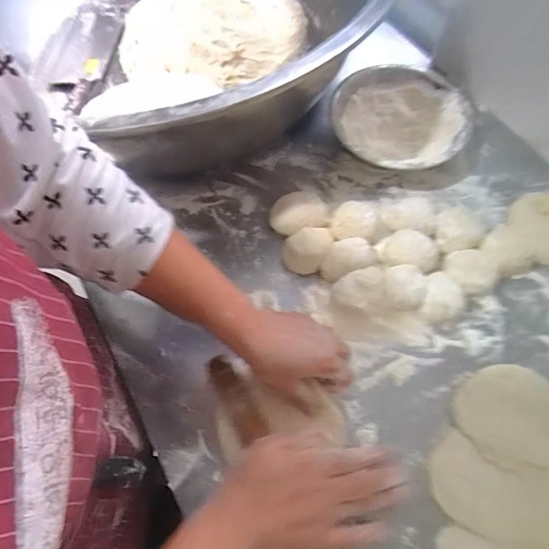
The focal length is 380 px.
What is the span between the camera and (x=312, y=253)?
43.0cm

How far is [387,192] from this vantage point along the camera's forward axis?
0.496 meters

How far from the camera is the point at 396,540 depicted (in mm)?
340

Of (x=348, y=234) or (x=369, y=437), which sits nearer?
(x=369, y=437)

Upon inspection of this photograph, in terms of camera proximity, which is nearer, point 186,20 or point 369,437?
point 369,437

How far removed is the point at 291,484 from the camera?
31.6 cm

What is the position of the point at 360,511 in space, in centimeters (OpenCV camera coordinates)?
(7.4, 20.3, 32.5)

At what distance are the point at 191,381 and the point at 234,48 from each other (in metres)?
0.455

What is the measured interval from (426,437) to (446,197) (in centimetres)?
29.2

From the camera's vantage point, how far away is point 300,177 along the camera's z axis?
1.683ft

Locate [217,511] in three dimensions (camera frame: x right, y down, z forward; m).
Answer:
(-0.046, 0.188, 0.300)

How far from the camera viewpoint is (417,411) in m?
0.392

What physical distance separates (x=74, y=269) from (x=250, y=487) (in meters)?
0.224

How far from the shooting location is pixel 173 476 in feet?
1.225

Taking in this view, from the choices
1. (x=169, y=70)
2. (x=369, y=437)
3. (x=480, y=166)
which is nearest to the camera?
(x=369, y=437)

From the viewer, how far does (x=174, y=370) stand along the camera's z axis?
0.414m

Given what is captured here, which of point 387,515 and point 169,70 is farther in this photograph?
point 169,70

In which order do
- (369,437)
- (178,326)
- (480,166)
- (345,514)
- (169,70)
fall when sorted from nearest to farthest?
(345,514) → (369,437) → (178,326) → (480,166) → (169,70)

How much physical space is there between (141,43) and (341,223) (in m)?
0.424

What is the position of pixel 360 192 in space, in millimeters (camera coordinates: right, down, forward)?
(113, -108, 500)

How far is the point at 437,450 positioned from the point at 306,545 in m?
0.155

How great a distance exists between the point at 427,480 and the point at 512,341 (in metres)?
0.176

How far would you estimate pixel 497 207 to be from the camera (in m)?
0.489
